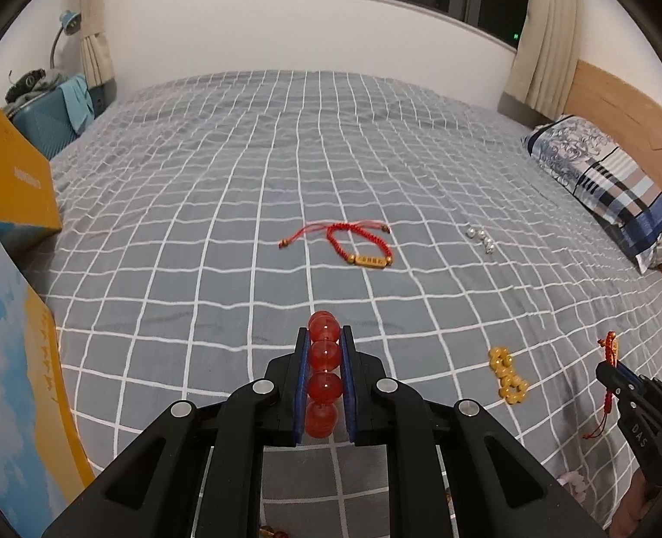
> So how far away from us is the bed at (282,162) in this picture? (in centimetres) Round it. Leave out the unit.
40
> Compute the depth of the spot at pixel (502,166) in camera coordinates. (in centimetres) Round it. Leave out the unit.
57
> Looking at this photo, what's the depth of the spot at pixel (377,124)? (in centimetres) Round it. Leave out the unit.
62
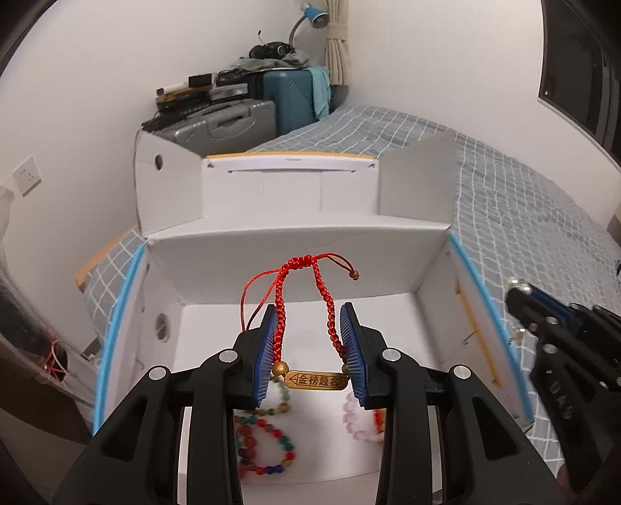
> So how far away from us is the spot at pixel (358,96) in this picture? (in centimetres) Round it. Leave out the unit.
103
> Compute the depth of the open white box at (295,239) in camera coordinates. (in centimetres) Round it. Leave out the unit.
23
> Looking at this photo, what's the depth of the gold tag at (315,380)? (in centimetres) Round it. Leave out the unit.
10
